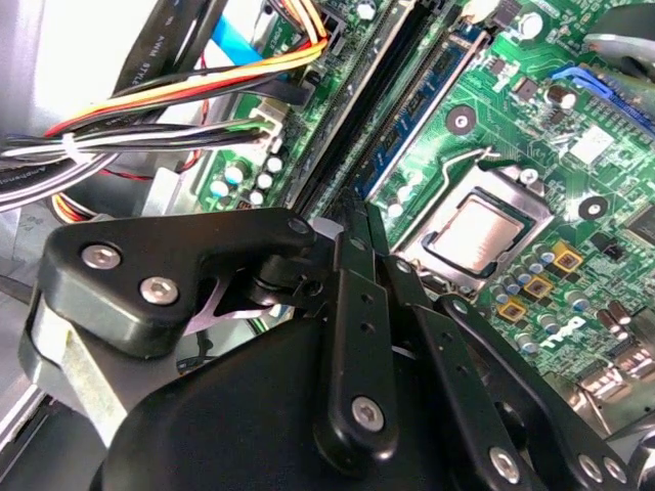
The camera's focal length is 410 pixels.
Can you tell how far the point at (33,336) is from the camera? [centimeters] 8.0 centimeters.
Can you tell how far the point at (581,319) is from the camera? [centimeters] 21.4 centimeters.
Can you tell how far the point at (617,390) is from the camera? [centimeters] 22.8 centimeters.
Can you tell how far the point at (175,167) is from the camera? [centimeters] 19.2 centimeters.
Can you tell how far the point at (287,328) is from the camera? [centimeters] 8.7 centimeters.
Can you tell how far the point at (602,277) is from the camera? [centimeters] 19.9 centimeters.
